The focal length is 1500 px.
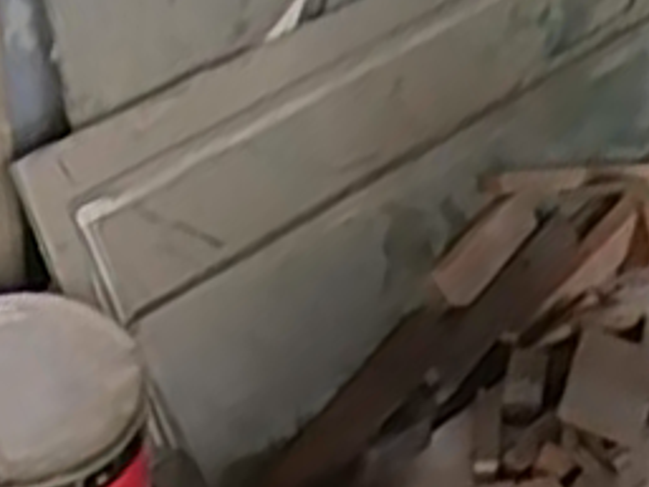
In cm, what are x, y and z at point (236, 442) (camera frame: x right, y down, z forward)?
(-5.6, 12.7, 95.1)

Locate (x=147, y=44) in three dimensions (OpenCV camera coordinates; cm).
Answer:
(-11.6, -13.1, 98.0)

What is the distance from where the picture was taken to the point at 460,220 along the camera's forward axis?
1.10 metres

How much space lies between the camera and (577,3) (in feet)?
4.06

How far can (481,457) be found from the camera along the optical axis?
3.280ft

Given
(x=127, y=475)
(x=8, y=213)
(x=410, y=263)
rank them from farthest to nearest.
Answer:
(x=410, y=263) → (x=8, y=213) → (x=127, y=475)

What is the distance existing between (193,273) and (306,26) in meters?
0.21

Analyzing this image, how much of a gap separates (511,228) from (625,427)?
175 millimetres

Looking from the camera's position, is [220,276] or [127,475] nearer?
[127,475]

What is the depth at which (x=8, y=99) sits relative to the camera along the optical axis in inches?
37.65

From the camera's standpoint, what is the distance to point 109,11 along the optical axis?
96.0 cm

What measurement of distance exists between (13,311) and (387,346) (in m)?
0.27

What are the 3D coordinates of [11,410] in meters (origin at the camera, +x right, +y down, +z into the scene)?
(-0.175, 0.094, 0.828)

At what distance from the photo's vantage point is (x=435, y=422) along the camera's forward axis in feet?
3.36

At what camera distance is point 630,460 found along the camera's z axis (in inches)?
39.68

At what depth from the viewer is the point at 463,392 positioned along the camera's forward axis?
3.430ft

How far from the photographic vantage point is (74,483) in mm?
793

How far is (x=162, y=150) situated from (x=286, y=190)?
0.336ft

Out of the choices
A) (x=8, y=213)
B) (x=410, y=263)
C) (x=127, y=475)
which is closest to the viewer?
(x=127, y=475)

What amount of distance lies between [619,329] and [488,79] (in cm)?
21.3

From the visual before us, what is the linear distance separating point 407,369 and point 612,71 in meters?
0.36

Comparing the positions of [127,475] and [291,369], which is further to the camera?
[291,369]
